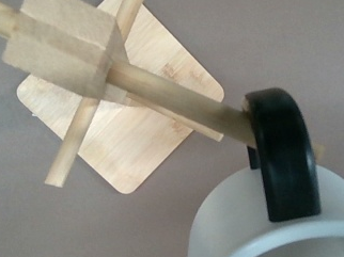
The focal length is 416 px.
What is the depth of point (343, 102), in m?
0.488
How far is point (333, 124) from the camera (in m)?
0.489
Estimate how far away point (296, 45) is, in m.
0.472
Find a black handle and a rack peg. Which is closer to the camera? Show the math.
Black handle: pixel (282, 151), depth ≈ 11.9 cm
Rack peg: pixel (175, 103), depth ≈ 16.6 cm
Comparison: 11.9 < 16.6
Closer: black handle
